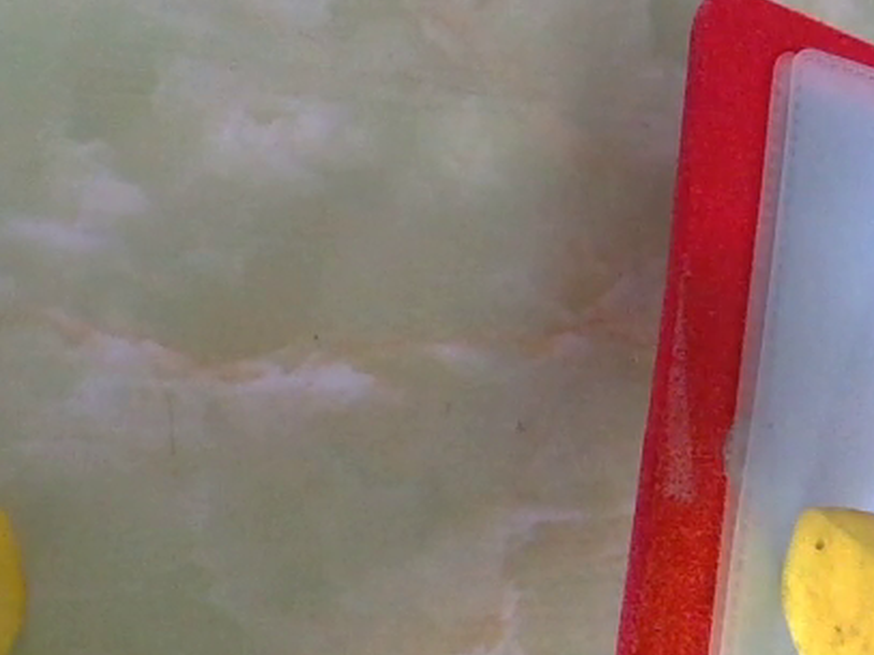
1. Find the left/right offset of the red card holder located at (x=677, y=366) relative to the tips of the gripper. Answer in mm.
Close to 36mm right.
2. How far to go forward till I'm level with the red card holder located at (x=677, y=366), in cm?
Approx. 1.8cm.
